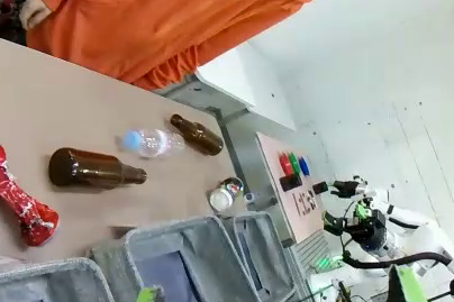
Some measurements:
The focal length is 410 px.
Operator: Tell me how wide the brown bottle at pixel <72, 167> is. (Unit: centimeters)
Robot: 4.7 centimeters
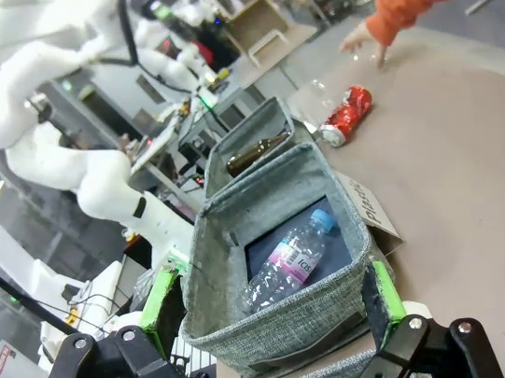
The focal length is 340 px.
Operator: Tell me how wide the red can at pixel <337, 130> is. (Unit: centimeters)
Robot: 4.8 centimeters
